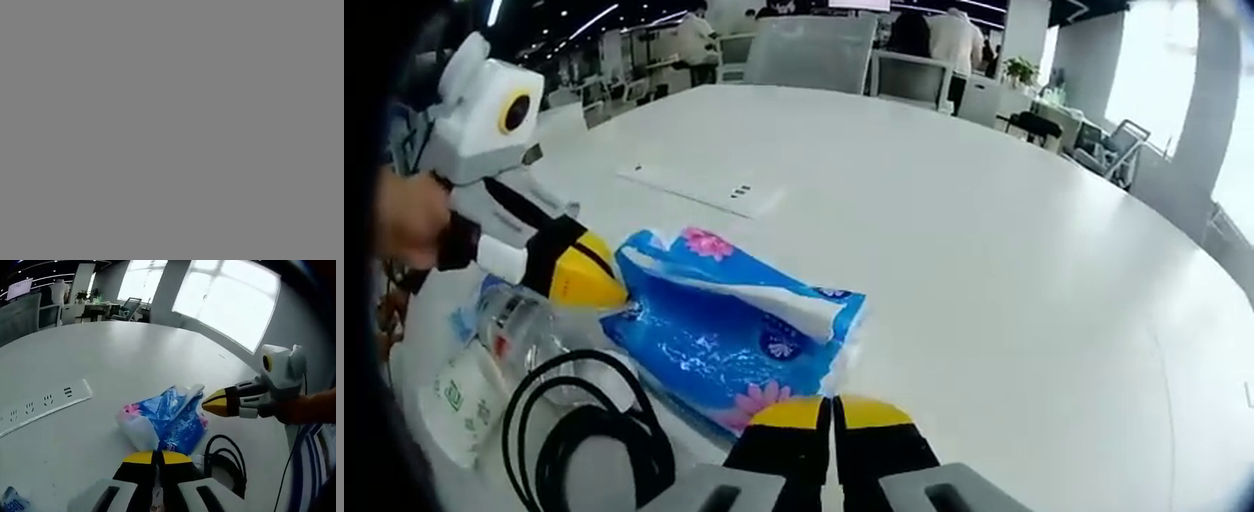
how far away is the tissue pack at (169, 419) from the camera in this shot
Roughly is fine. 14 cm
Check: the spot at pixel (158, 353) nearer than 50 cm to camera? yes
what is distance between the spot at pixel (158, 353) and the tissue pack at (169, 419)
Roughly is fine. 30 cm
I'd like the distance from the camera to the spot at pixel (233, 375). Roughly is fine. 51 cm
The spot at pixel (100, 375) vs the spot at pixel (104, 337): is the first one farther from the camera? no
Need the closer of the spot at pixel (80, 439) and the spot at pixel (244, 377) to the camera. the spot at pixel (80, 439)
